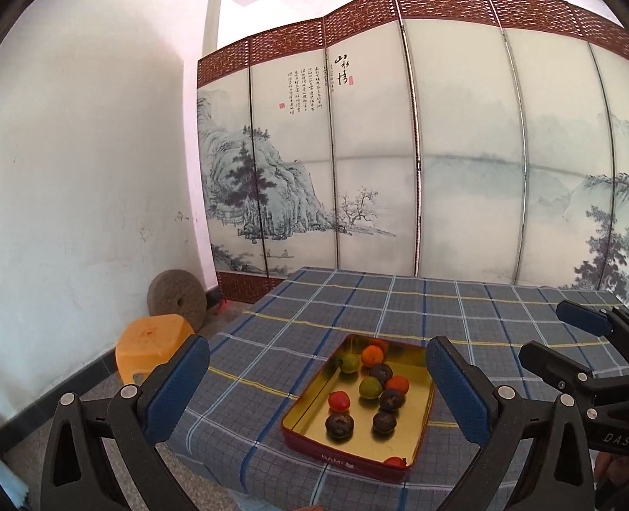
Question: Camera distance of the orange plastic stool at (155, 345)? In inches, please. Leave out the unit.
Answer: 29.1

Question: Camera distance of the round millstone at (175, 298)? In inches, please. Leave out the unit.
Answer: 60.2

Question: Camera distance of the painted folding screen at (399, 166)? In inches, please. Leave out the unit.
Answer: 40.9

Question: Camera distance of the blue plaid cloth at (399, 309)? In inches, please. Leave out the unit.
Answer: 24.3

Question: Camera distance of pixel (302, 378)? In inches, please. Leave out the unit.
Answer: 16.3

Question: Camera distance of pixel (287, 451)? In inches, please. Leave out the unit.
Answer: 10.6

